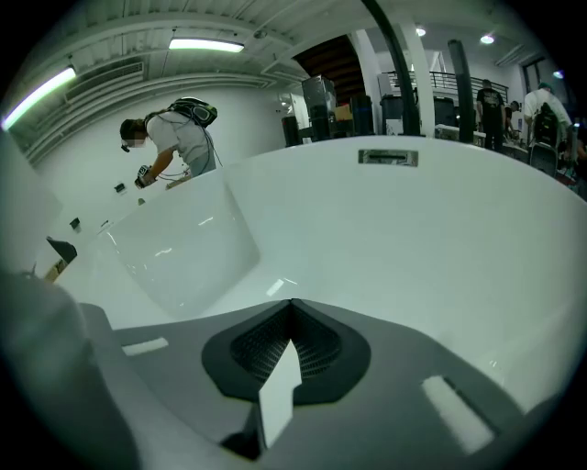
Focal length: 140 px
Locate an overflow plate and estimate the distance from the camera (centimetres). (388,158), 20cm
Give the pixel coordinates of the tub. (330,220)
